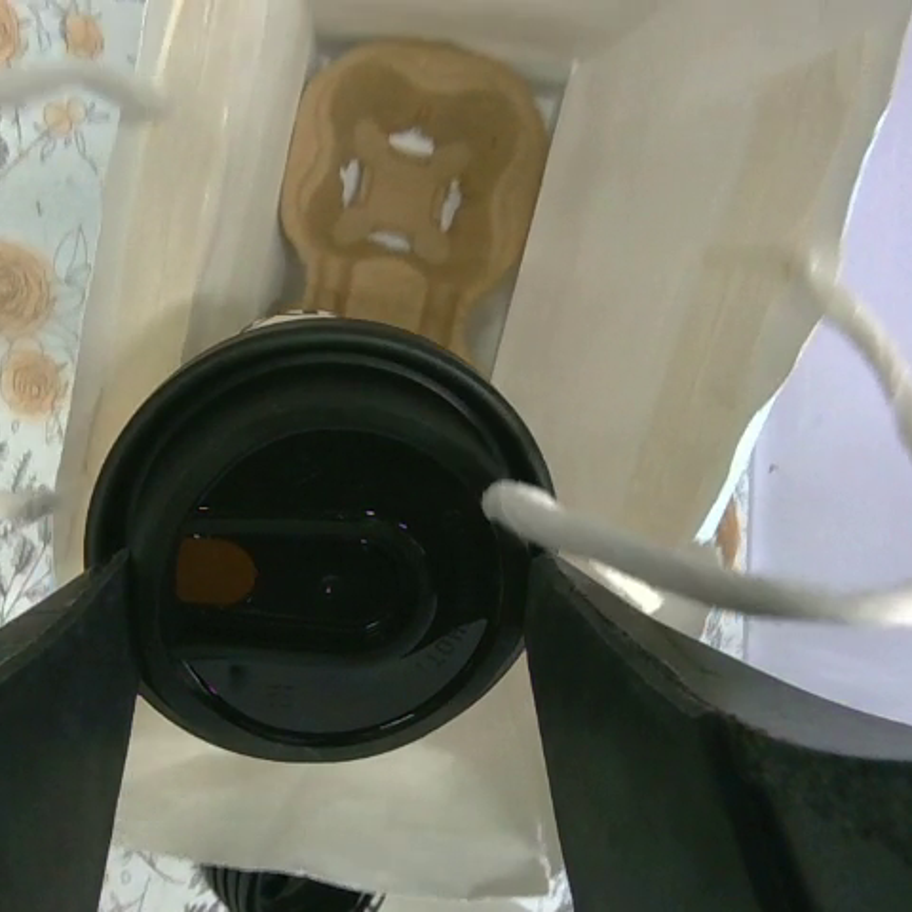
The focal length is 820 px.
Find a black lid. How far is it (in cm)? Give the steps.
Location: (327, 574)
Edges: (273, 759), (349, 321)
Apparent size = √((349 - 273)² + (759 - 321)²) = 445 px
Real size ≈ 8.0 cm
Depth = focal length × real size / apparent size = 820 × 8.0 / 445 = 14.7 cm
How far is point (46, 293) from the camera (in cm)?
36.4
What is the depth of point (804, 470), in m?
0.700
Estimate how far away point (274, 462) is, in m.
0.139
